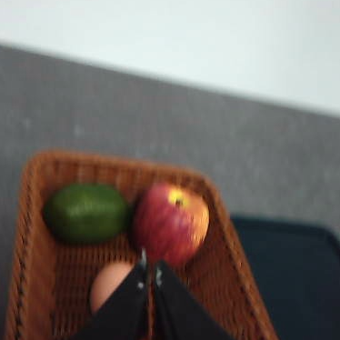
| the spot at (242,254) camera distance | 38.1 cm |
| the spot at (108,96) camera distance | 63.3 cm |
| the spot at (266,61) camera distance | 76.7 cm |
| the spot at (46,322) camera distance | 31.4 cm |
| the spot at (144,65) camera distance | 72.4 cm |
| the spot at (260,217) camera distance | 53.0 cm |
